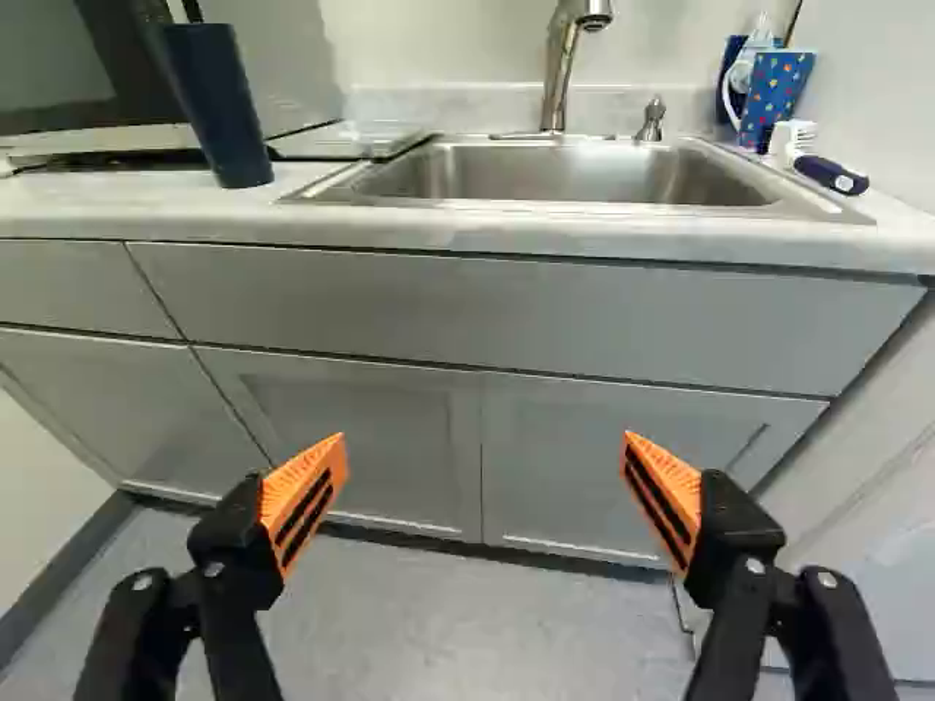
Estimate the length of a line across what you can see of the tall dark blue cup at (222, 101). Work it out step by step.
Actual size ≈ 7.2 cm
Edge pixels: (185, 113), (248, 94)
Size in pixels = √((248 - 185)² + (113 - 94)²) = 66 px
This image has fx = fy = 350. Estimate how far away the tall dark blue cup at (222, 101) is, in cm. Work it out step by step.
Distance = focal length · actual size / size in pixels = 350 · 7.2 / 66 = 38.2 cm
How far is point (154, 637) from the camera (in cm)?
9.4
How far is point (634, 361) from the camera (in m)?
0.43
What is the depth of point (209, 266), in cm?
42.9
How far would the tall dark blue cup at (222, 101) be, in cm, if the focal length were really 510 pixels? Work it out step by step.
Distance = focal length · actual size / size in pixels = 510 · 7.2 / 66 = 55.6 cm
